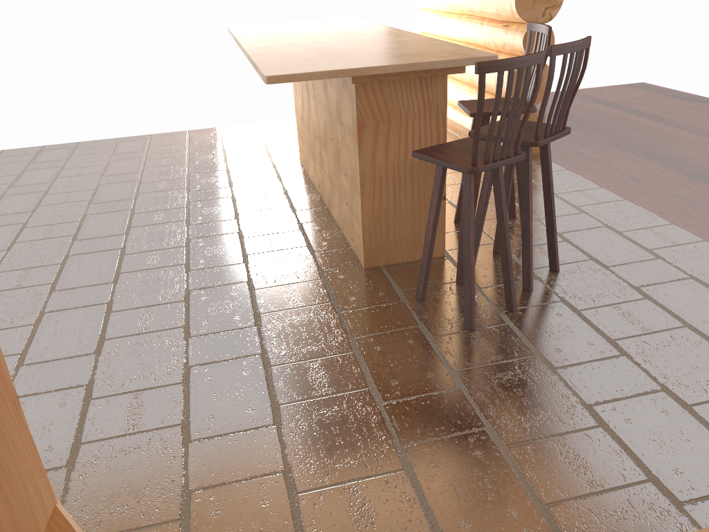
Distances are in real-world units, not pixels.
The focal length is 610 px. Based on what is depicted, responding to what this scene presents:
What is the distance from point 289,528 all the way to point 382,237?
204 centimetres

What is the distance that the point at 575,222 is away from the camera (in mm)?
4314

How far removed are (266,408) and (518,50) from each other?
4.17 metres

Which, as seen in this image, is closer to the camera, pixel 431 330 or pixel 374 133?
pixel 431 330

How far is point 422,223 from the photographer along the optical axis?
380 centimetres

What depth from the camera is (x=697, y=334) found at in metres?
3.00

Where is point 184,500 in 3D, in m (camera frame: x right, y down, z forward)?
(-0.61, 0.85, 2.22)

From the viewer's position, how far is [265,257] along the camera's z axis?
4.06m

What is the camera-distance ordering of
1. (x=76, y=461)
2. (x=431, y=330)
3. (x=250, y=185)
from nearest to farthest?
(x=76, y=461), (x=431, y=330), (x=250, y=185)

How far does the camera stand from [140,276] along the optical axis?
12.8ft

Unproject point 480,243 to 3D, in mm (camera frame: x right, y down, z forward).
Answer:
(840, -150, 4080)

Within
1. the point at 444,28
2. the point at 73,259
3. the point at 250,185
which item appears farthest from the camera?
the point at 444,28

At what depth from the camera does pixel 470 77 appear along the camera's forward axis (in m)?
6.29

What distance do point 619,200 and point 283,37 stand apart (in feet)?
9.16

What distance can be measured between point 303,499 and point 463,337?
1244 millimetres

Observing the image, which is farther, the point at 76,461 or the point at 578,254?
the point at 578,254

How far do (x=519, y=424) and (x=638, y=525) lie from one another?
22.7 inches

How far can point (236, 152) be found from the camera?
6455 millimetres

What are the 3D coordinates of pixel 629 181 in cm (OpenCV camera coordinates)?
(225, -69, 503)

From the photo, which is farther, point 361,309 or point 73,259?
point 73,259

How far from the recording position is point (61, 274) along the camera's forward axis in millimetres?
3990

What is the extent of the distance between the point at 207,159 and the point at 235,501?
4628 millimetres

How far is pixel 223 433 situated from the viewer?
8.30 feet
